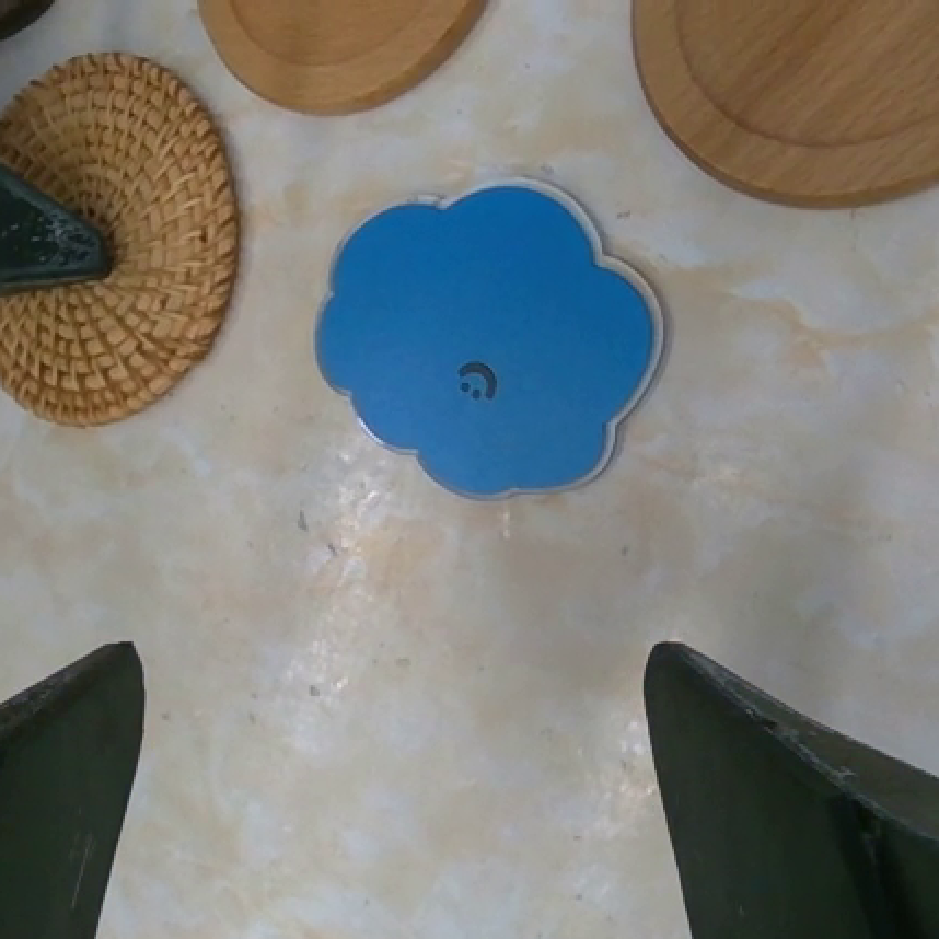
Q1. Tell me: the tan disc seen at (832, 99) or the tan coaster seen at (106, 132), which is nearer the camera?
(A) the tan coaster (B) the tan disc
A1. (B)

Q2. Looking at this photo, what's the depth of the blue flower-shaped coaster seen at (491, 329)?
(A) 22.8 centimetres (B) 12.3 centimetres
A2. (A)

Q3. For a two-finger grasp, how wide is the blue flower-shaped coaster seen at (491, 329)?
(A) 15.1 centimetres (B) 7.1 centimetres
A3. (B)

